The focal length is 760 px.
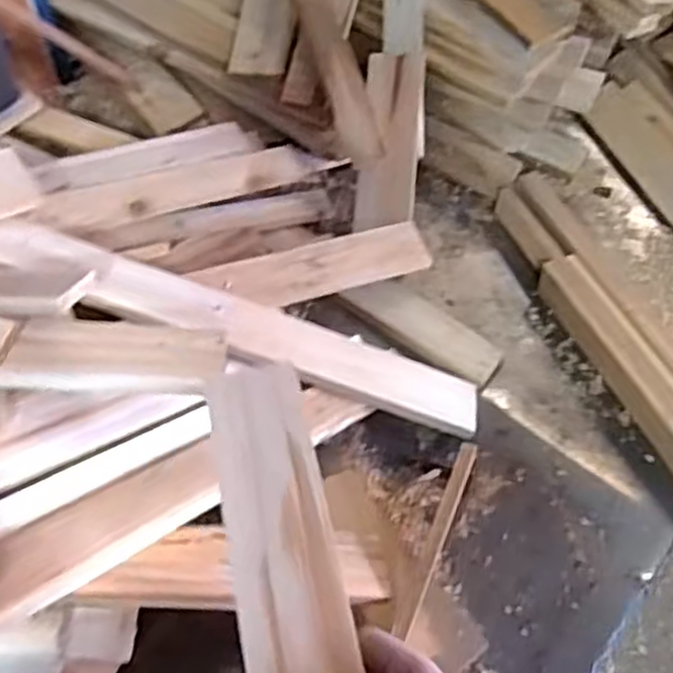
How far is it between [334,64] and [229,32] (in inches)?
6.80

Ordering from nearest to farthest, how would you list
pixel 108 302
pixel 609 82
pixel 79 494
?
1. pixel 79 494
2. pixel 108 302
3. pixel 609 82

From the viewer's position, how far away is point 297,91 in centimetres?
96.5

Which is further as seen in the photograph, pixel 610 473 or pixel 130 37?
pixel 130 37

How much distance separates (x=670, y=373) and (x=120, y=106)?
786 mm

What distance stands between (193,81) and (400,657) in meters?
0.825

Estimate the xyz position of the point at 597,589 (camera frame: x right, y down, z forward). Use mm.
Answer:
(251, 242, 727)

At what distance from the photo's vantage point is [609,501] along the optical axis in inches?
30.28

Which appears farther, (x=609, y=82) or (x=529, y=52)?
(x=609, y=82)

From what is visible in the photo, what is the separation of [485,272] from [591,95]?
299 mm

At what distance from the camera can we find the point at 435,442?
0.809m

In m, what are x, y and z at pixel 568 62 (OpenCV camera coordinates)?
(0.308, -0.364, 0.997)

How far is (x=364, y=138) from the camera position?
3.035 ft

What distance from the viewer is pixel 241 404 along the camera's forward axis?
21.57 inches

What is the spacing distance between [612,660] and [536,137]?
887mm

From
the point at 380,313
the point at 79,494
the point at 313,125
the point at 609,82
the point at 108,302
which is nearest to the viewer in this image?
the point at 79,494

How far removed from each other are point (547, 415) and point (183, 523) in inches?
16.02

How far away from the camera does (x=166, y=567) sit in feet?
2.103

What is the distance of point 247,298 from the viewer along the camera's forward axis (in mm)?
825

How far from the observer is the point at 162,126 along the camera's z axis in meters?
1.010

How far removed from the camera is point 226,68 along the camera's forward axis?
1007mm

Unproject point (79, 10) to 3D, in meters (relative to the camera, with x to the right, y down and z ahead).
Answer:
(-0.369, -0.468, 1.093)

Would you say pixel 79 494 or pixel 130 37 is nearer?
pixel 79 494
